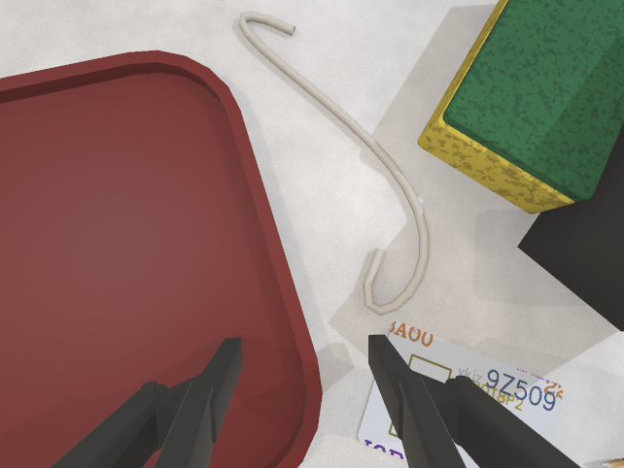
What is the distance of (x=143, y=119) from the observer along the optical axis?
0.14 metres

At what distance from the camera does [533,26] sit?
0.14m

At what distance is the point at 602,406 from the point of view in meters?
0.15

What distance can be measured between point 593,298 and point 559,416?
57mm

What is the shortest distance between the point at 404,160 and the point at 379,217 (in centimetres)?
3.3

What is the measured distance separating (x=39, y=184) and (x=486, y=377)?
0.22 metres

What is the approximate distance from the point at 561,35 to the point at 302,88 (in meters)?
0.12

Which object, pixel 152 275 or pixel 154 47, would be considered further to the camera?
pixel 154 47

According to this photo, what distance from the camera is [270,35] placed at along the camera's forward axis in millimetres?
157

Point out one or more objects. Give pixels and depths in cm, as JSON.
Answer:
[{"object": "sponge", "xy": [543, 89], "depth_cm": 13.5}, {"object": "tray", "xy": [115, 271], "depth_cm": 12.6}]

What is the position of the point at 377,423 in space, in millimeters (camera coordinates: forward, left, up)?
(132, -28, -83)

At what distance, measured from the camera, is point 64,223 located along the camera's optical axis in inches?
4.98

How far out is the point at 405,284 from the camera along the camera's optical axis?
0.473 feet

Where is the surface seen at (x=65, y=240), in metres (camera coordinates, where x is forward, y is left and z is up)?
(0.125, 0.108, -0.003)

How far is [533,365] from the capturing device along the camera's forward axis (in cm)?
14.5

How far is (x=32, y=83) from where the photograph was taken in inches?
5.03
